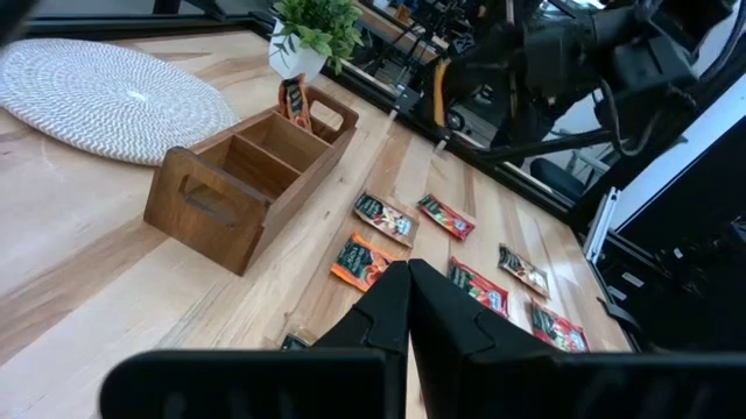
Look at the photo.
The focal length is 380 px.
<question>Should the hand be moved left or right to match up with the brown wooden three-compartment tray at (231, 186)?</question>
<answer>Left.</answer>
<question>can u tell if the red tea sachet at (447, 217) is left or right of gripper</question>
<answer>Right.</answer>
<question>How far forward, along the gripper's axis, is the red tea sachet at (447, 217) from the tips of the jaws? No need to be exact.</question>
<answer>Around 0.37 meters.</answer>
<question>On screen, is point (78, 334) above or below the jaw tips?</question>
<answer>Below.</answer>
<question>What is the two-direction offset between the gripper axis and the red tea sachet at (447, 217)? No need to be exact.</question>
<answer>Right: 0.08 meters, down: 0.12 meters.</answer>
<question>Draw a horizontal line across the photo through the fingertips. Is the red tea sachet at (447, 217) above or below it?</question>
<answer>Above.</answer>
